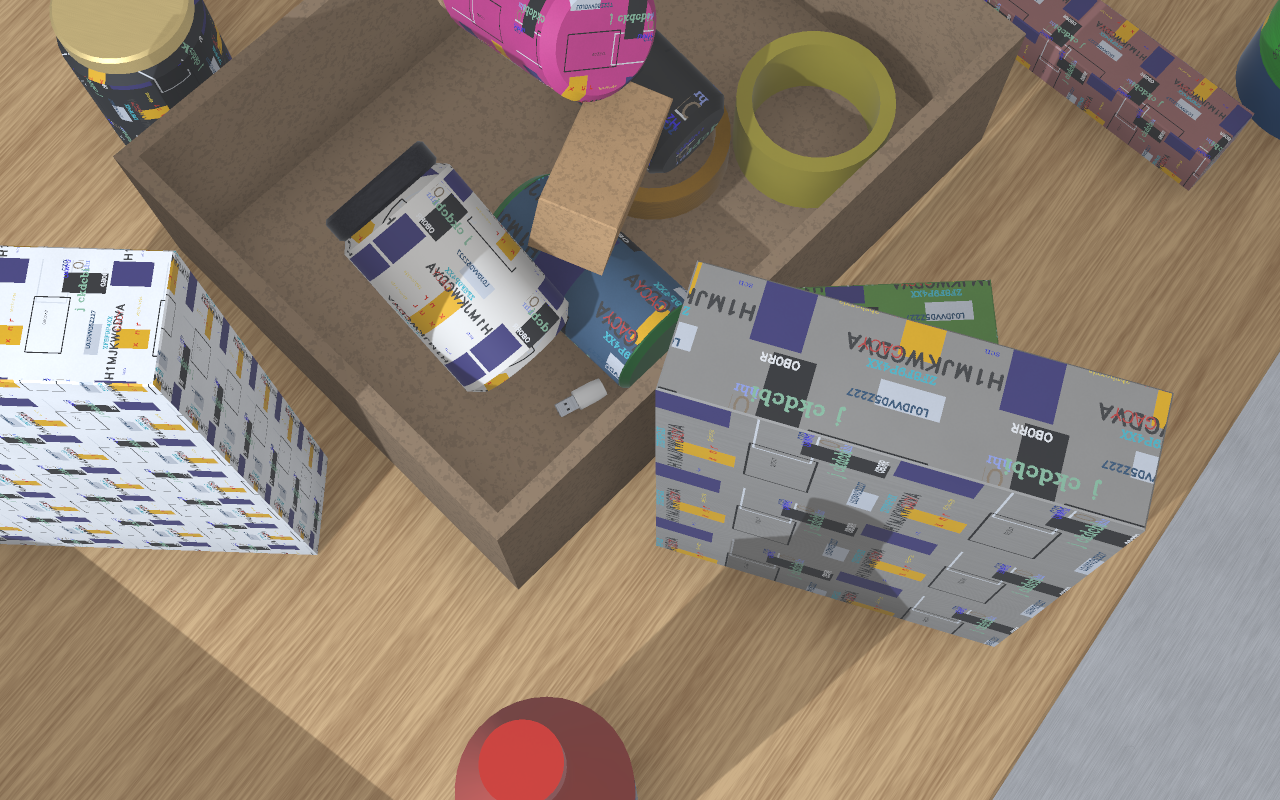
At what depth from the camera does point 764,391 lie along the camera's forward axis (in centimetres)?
59.7

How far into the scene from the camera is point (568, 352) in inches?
35.15

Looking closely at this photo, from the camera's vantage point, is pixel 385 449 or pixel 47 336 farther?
pixel 385 449

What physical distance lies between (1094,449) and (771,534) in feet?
0.678

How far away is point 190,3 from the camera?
843 millimetres

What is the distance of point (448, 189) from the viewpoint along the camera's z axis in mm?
785

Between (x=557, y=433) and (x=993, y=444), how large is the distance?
34.3 centimetres

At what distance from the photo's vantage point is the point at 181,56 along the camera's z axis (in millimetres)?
847

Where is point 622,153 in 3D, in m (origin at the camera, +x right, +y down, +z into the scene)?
(-0.009, -0.131, 0.798)

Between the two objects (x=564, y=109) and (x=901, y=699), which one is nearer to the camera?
(x=901, y=699)

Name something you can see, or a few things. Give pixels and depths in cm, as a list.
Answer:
- jar [450, 269]: 78.0 cm
- plug [582, 397]: 87.1 cm

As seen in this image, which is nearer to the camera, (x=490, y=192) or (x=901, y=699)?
(x=901, y=699)

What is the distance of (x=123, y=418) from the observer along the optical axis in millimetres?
621

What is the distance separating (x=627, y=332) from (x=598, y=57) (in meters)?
0.151

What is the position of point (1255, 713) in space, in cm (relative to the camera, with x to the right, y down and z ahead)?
(60.1, 30.6, 146.9)

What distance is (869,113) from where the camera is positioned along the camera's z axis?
92.6 centimetres

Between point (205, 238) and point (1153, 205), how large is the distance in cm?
56.1

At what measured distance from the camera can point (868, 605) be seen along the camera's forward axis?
83.5 cm
